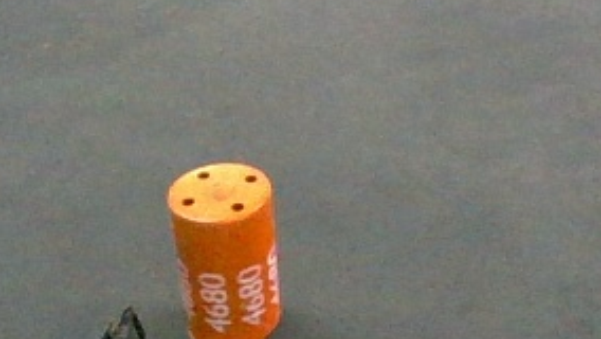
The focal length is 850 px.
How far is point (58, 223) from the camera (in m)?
0.487
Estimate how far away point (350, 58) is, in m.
0.696
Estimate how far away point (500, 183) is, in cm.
53.8
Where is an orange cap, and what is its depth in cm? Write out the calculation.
Position in the image: (223, 219)
Endpoints: (179, 263), (276, 255)
Size in pixels = √((276 - 179)² + (263 - 255)²) = 97 px
Real size ≈ 4.3 cm
Distance = focal length × real size / size in pixels = 850 × 4.3 / 97 = 37.7 cm
